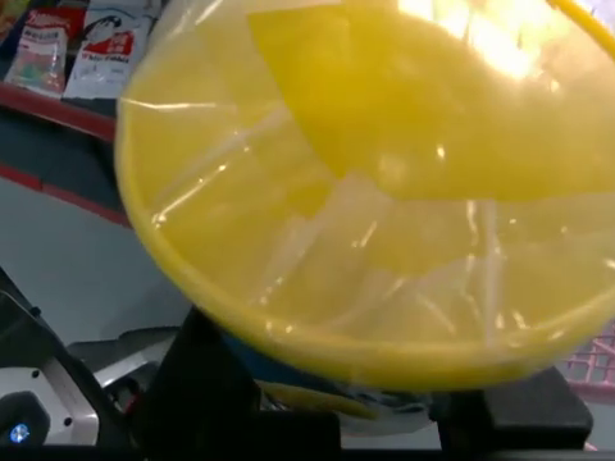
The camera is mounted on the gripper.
(1) Taking the spot at [57, 95] as the reference, how far behind it is the spot at [30, 204] in depth?
A: 50 centimetres
B: 94 centimetres
Solution: A: 50 centimetres
(2) what is distance of the spot at [31, 55] to the camera
A: 154 centimetres
B: 74 centimetres
C: 107 centimetres
D: 221 centimetres
Solution: B: 74 centimetres
(3) Which is closer: the spot at [54, 55], the spot at [74, 254]?
A: the spot at [74, 254]
B: the spot at [54, 55]
Solution: B: the spot at [54, 55]
(4) Checking: how far is the spot at [74, 254] from the spot at [54, 55]?
A: 123 centimetres
B: 42 centimetres
C: 86 centimetres
D: 60 centimetres
Solution: D: 60 centimetres
(5) Find the distance between the spot at [109, 126] and the camera.
A: 106 centimetres
B: 70 centimetres
C: 46 centimetres
Solution: B: 70 centimetres
(6) What is the true 3D distance from the spot at [109, 126] to the spot at [109, 90]?
A: 6 centimetres
B: 11 centimetres
Solution: A: 6 centimetres
(7) Compute the norm of the vector from the spot at [30, 204] to the spot at [57, 95].
A: 305 centimetres
B: 64 centimetres
C: 182 centimetres
D: 108 centimetres
Solution: B: 64 centimetres
